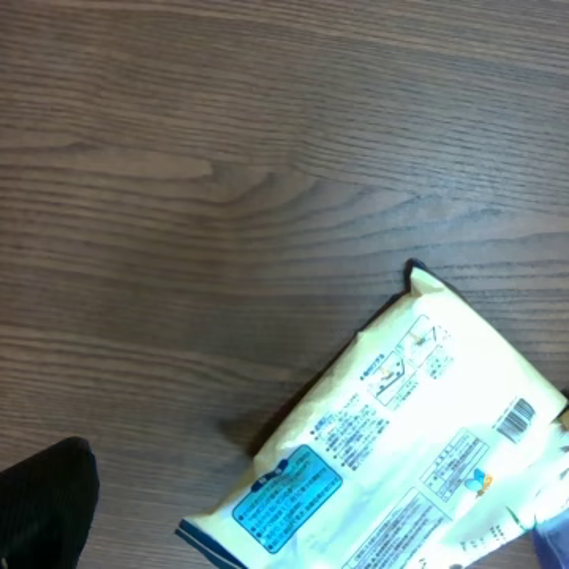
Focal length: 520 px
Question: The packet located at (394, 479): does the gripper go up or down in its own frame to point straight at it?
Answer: down

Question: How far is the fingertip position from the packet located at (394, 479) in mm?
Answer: 224

